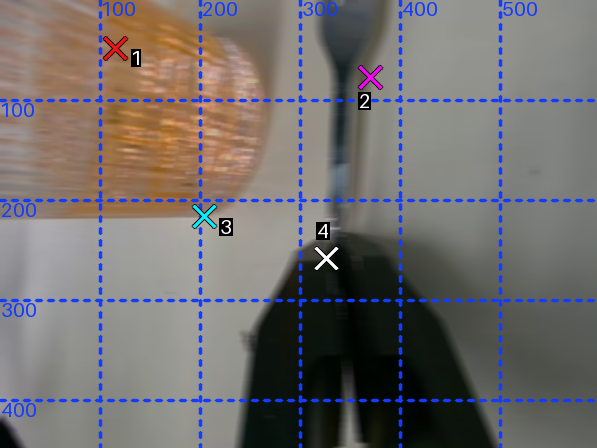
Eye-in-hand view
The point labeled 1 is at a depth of nine centimetres.
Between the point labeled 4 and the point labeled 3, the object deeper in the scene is the point labeled 3.
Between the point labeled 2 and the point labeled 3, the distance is eight centimetres.
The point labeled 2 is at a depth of ten centimetres.
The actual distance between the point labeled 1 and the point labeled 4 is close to seven centimetres.
